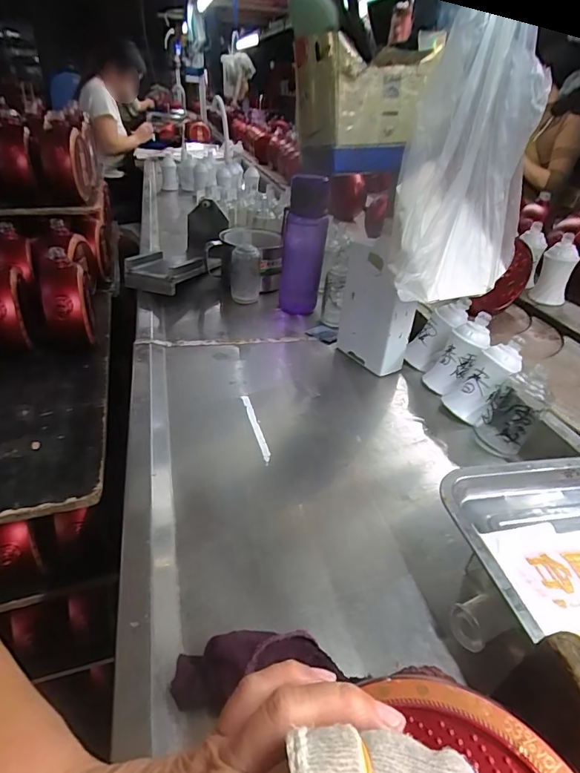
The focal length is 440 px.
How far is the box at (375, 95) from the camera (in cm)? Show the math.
Edge pixels: (293, 46), (440, 46)
Actual span ≈ 18.0 cm
Span in pixels = 440 - 293 = 147 px
Distance = focal length · actual span / span in pixels = 440 · 18.0 / 147 = 53.9 cm
